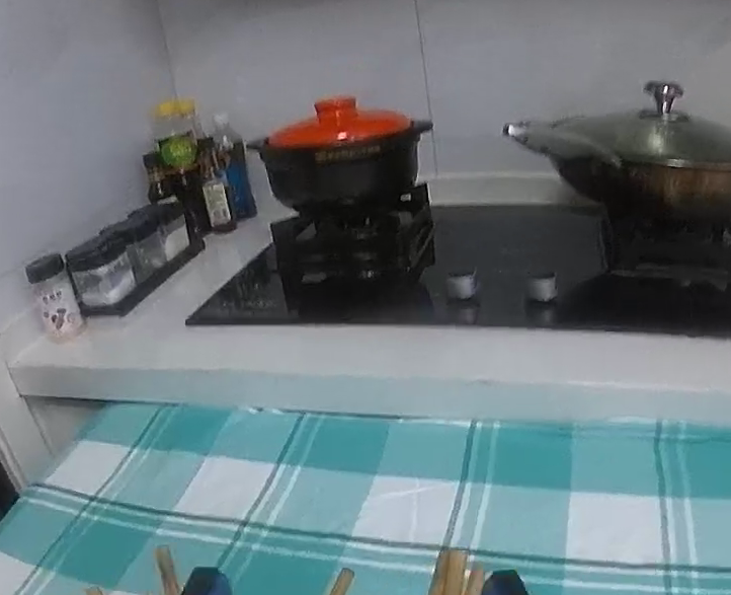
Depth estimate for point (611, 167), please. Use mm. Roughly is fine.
597 mm, roughly.
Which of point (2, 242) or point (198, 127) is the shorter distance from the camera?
point (2, 242)
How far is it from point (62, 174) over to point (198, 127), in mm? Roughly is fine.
321 mm
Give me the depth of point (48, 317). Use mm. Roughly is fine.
The camera is 730 mm from point (48, 317).
